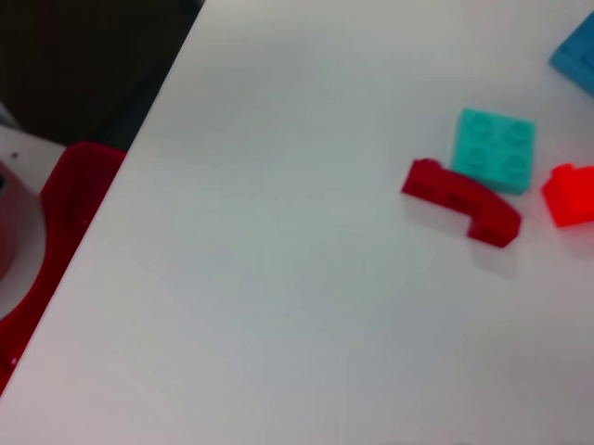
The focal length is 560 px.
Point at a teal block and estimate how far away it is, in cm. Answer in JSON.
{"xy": [494, 153], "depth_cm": 23.3}
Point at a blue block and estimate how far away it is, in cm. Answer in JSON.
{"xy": [572, 59], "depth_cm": 25.1}
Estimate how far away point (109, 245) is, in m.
0.223
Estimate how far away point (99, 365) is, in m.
0.206
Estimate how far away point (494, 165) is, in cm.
23.1
